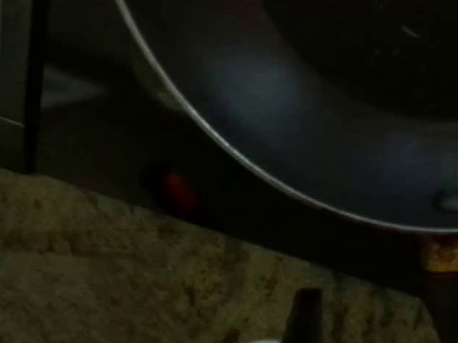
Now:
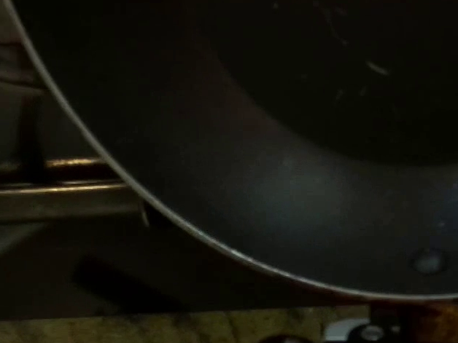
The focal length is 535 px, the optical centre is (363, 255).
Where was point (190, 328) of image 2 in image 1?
[382, 302]
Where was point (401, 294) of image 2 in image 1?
moved
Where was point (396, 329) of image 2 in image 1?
on the gripper
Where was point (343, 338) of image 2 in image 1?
on the gripper
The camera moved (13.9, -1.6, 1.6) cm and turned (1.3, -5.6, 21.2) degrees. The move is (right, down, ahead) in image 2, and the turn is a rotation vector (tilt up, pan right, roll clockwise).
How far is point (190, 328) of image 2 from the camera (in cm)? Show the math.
Same point in image 1: (382, 302)
Lens distortion: small
With the camera's turn undone = (382, 302) rotated by (-1.3, 5.6, -21.2) degrees = (452, 295)
Disparity in x = 452 - 190 = 262 px
Pixels from centre = 452 - 363 = 89 px
Depth = (focal length * move right - pixels from centre * move ahead) / disparity = (535 * 13.9 - 89 * 1.6) / 262 = (7436.5 - 142.4) / 262 = 7294.1 / 262 = 27.8 cm
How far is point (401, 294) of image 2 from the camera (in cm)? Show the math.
Same point in image 1: it moved, so can't triangulate
Depth: about 13.8 cm
